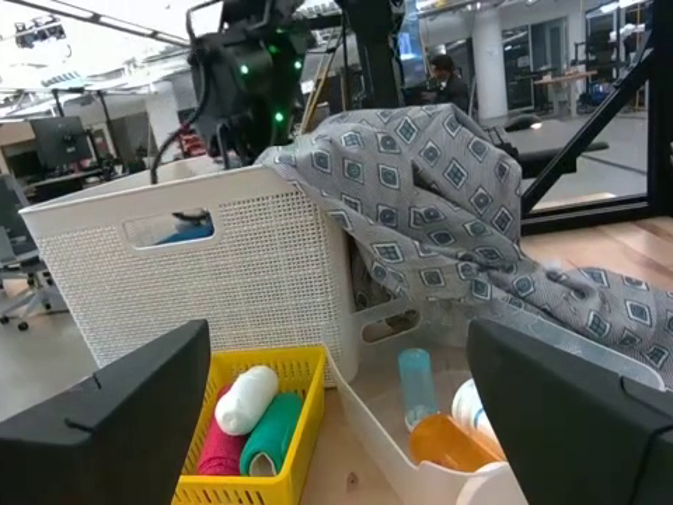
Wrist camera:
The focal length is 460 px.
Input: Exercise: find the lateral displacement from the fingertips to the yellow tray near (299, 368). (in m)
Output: 0.012 m to the left
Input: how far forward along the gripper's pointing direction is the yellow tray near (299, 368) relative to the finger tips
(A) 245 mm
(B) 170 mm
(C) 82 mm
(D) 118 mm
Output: A
